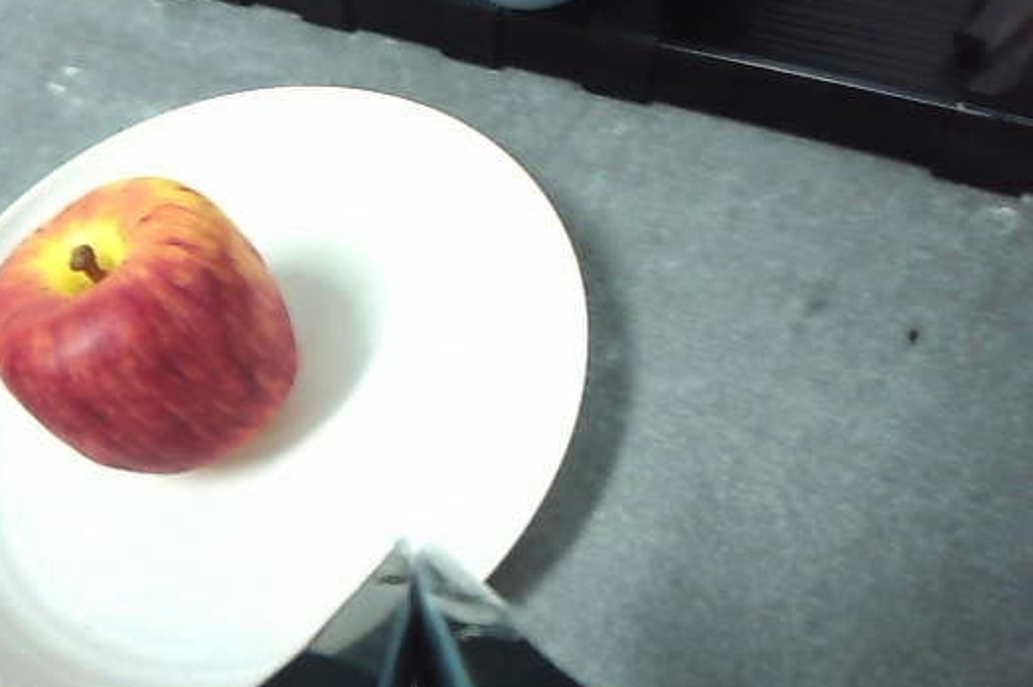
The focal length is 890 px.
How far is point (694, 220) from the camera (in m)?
0.266
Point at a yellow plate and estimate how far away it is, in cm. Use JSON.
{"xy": [421, 283], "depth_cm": 26.9}
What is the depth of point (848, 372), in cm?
23.3
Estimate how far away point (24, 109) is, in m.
0.355
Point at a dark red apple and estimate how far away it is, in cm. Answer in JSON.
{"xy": [139, 322], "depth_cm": 20.0}
